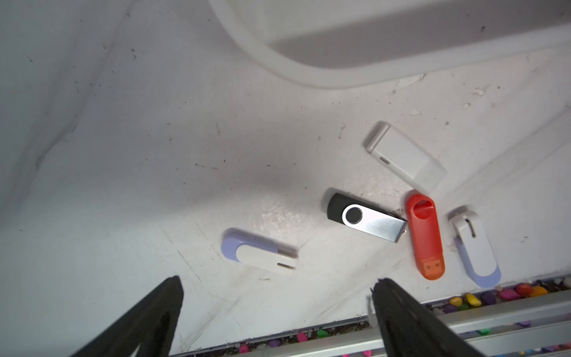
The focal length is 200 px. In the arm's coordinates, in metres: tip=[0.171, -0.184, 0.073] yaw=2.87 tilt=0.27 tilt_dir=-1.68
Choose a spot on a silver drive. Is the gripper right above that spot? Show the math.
Silver drive: at (365, 221)
Spot straight below the gripper: (285, 229)
Gap right in the image ~ 0.057 m
Gap up in the image ~ 0.011 m
Image right, in the arm's axes = (cos(yaw), sin(yaw)) = (cos(2.87), sin(2.87)) = (-0.963, 0.268)
Image up, in the arm's axes = (-sin(yaw), cos(yaw)) = (-0.268, -0.963)
Move = gap right * image right + gap up * image up = 0.057 * (-0.963, 0.268) + 0.011 * (-0.268, -0.963) = (-0.058, 0.005) m
Target = tip + move = (0.171, -0.184) + (-0.058, 0.005) = (0.113, -0.179) m
Length of the move = sqrt((-0.058)**2 + 0.005**2) = 0.058 m
Lined up (within 0.02 m)? 0.058 >= 0.02, so no
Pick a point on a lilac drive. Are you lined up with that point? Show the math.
Lilac drive: at (259, 255)
Spot straight below the gripper: (285, 229)
Gap right in the image ~ -0.019 m
Gap up in the image ~ -0.018 m
Image right, in the arm's axes = (cos(yaw), sin(yaw)) = (cos(2.87), sin(2.87)) = (-0.963, 0.268)
Image up, in the arm's axes = (-sin(yaw), cos(yaw)) = (-0.268, -0.963)
Move = gap right * image right + gap up * image up = -0.019 * (-0.963, 0.268) + (-0.018) * (-0.268, -0.963) = (0.023, 0.012) m
Target = tip + move = (0.171, -0.184) + (0.023, 0.012) = (0.194, -0.172) m
Length of the move = sqrt(0.023**2 + 0.012**2) = 0.026 m
Lined up (within 0.02 m)? 0.026 >= 0.02, so no
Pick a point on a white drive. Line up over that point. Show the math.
White drive: at (404, 158)
Spot straight below the gripper: (285, 229)
Gap right in the image ~ 0.079 m
Gap up in the image ~ 0.052 m
Image right, in the arm's axes = (cos(yaw), sin(yaw)) = (cos(2.87), sin(2.87)) = (-0.963, 0.268)
Image up, in the arm's axes = (-sin(yaw), cos(yaw)) = (-0.268, -0.963)
Move = gap right * image right + gap up * image up = 0.079 * (-0.963, 0.268) + 0.052 * (-0.268, -0.963) = (-0.090, -0.029) m
Target = tip + move = (0.171, -0.184) + (-0.090, -0.029) = (0.081, -0.213) m
Length of the move = sqrt((-0.090)**2 + (-0.029)**2) = 0.095 m
Lined up to begin with (within 0.02 m)? 0.095 >= 0.02, so no
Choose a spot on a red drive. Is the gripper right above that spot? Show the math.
Red drive: at (424, 236)
Spot straight below the gripper: (285, 229)
Gap right in the image ~ 0.101 m
Gap up in the image ~ 0.000 m
Image right, in the arm's axes = (cos(yaw), sin(yaw)) = (cos(2.87), sin(2.87)) = (-0.963, 0.268)
Image up, in the arm's axes = (-sin(yaw), cos(yaw)) = (-0.268, -0.963)
Move = gap right * image right + gap up * image up = 0.101 * (-0.963, 0.268) + 0.000 * (-0.268, -0.963) = (-0.097, 0.027) m
Target = tip + move = (0.171, -0.184) + (-0.097, 0.027) = (0.074, -0.157) m
Length of the move = sqrt((-0.097)**2 + 0.027**2) = 0.101 m
Lined up (within 0.02 m)? 0.101 >= 0.02, so no
